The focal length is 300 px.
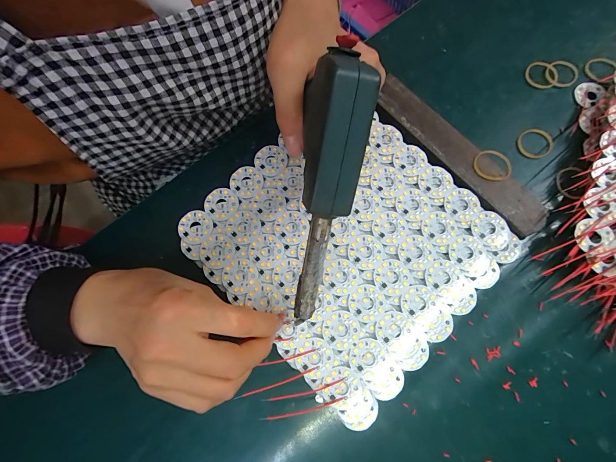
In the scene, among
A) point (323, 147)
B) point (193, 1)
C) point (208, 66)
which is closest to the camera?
point (323, 147)

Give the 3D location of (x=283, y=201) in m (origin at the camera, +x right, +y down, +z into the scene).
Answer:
(-0.022, -0.027, 0.281)

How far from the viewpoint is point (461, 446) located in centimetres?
23.2

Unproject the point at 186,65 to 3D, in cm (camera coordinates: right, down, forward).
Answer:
(-8.2, -11.2, 21.2)

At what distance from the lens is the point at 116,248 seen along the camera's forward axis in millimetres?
283

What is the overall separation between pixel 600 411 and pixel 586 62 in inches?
12.94

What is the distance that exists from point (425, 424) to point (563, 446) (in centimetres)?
10.6

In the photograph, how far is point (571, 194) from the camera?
0.271 metres

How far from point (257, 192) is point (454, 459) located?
10.74 inches

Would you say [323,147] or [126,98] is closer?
[323,147]

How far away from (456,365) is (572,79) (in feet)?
1.011

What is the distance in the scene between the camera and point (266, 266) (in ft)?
0.878

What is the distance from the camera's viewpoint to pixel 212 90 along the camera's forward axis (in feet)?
0.786

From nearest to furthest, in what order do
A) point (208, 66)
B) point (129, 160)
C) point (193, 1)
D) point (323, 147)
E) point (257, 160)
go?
point (323, 147), point (193, 1), point (208, 66), point (129, 160), point (257, 160)

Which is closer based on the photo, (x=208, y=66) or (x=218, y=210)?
(x=208, y=66)

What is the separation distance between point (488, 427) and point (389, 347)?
0.099 metres

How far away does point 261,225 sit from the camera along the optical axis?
0.276 metres

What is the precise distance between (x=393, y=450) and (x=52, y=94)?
1.114 ft

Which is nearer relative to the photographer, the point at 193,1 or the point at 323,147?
the point at 323,147

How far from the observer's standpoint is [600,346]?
9.57 inches

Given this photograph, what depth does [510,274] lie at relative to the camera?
0.868 feet

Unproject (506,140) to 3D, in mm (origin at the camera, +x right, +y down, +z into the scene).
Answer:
(196, -89, 294)

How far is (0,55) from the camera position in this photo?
0.164 metres
